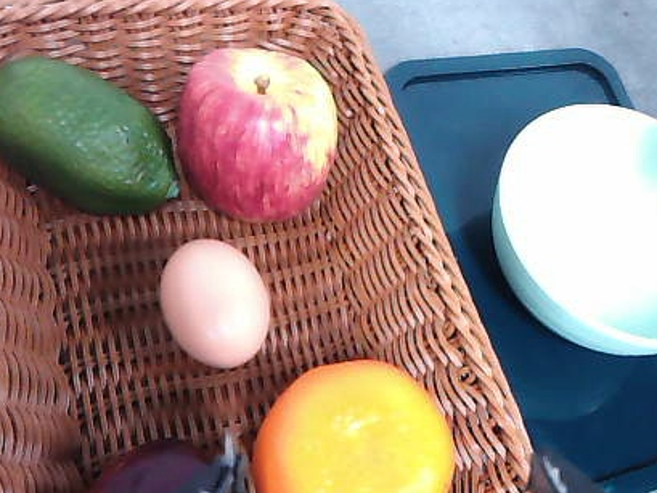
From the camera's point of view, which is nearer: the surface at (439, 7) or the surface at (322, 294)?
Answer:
surface at (322, 294)
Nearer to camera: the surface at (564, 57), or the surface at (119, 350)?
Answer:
surface at (119, 350)
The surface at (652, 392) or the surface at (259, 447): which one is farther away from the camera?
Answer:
surface at (652, 392)
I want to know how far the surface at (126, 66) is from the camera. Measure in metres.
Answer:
0.368
